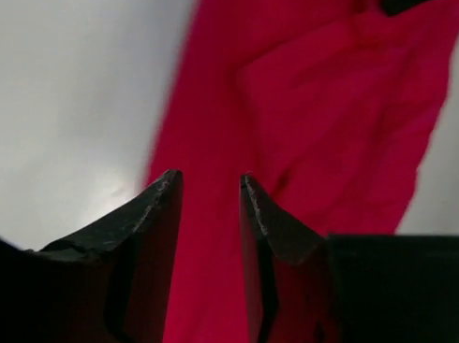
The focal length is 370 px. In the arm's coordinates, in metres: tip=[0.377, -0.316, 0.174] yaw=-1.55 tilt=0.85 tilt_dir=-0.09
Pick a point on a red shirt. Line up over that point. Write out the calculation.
Red shirt: pixel (317, 100)
Spot straight below the gripper: (193, 153)
Offset right in the picture ≈ 0.100 m
Offset up in the picture ≈ 0.044 m
Picture right, in the arm's axes = (cos(yaw), sin(yaw)) = (cos(-1.55), sin(-1.55)) = (0.021, -1.000)
Picture up, in the arm's axes = (-sin(yaw), cos(yaw)) = (1.000, 0.021)
Move = offset right × picture right + offset up × picture up = 0.100 × (0.021, -1.000) + 0.044 × (1.000, 0.021) = (0.046, -0.099) m
New position = tip + move = (0.377, -0.316) + (0.046, -0.099) = (0.423, -0.415) m
Distance to move = √(0.046² + (-0.099)²) = 0.109 m
Lined up before moving (within 0.02 m)? 0.109 ≥ 0.02, so no
